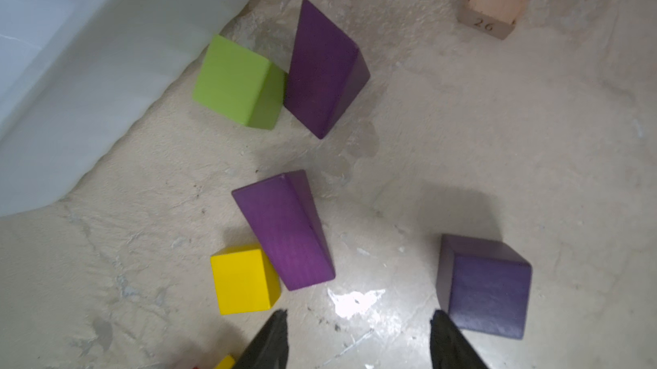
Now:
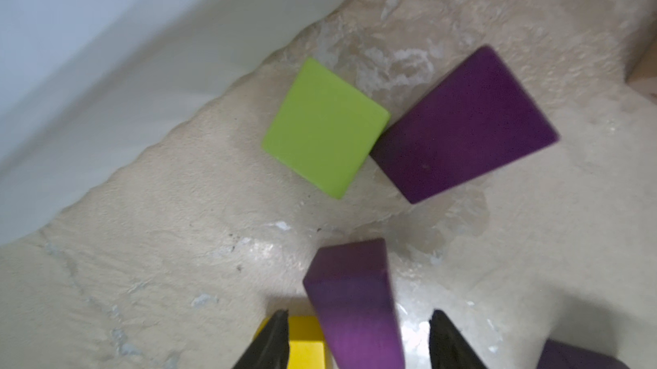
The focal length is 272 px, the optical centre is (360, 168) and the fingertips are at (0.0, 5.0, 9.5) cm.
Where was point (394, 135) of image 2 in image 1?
[290, 84]
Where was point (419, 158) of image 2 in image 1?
[308, 95]
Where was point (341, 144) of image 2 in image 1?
[239, 85]
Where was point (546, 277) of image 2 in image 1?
[432, 181]
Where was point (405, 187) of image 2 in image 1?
[309, 123]
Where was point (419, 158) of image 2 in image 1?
[307, 95]
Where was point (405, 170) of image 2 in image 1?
[304, 108]
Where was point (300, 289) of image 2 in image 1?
[248, 221]
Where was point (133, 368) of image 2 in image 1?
[133, 307]
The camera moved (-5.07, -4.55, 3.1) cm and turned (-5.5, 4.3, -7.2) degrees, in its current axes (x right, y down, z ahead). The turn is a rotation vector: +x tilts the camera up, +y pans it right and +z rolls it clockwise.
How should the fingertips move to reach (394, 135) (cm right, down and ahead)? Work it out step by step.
Same point in image 1: (290, 84)
Lens distortion: small
Corrected for the turn = (290, 84) rotated by (5.5, -4.3, 7.2) degrees = (278, 42)
Disparity in x = 278 - 394 = -116 px
Pixels from centre = 278 - 360 = -82 px
Depth = (focal length * move right - pixels from centre * move ahead) / disparity = (272 * (-5.07) - (-82) * 3.1) / (-116) = (-1379.04 - (-254.2)) / (-116) = -1124.84 / (-116) = 9.7 cm
Right of the camera = (x - centre x) * depth / focal length = (394 - 360) * 9.7 / 272 = 1.2 cm
Down from the camera = (y - centre y) * depth / focal length = (135 - 168) * 9.7 / 272 = -1.2 cm
From the fingertips = (right, down, depth) - fingertips = (1.2, -1.2, 9.7) - (0.0, 5.0, 9.5) = (1.2, -6.2, 0.2) cm
Would closing now pinch that exact spot? no
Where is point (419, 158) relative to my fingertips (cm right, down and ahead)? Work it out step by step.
Same point in image 1: (308, 95)
Lens distortion: small
Corrected for the turn = (308, 95) rotated by (5.5, -4.3, 7.2) degrees = (296, 57)
Disparity in x = 296 - 419 = -123 px
Pixels from centre = 296 - 360 = -64 px
Depth = (focal length * move right - pixels from centre * move ahead) / disparity = (272 * (-5.07) - (-64) * 3.1) / (-123) = (-1379.04 - (-198.4)) / (-123) = -1180.64 / (-123) = 9.6 cm
Right of the camera = (x - centre x) * depth / focal length = (419 - 360) * 9.6 / 272 = 2.1 cm
Down from the camera = (y - centre y) * depth / focal length = (158 - 168) * 9.6 / 272 = -0.4 cm
From the fingertips = (right, down, depth) - fingertips = (2.1, -0.4, 9.6) - (0.0, 5.0, 9.5) = (2.1, -5.4, 0.1) cm
Would closing now pinch that exact spot? no
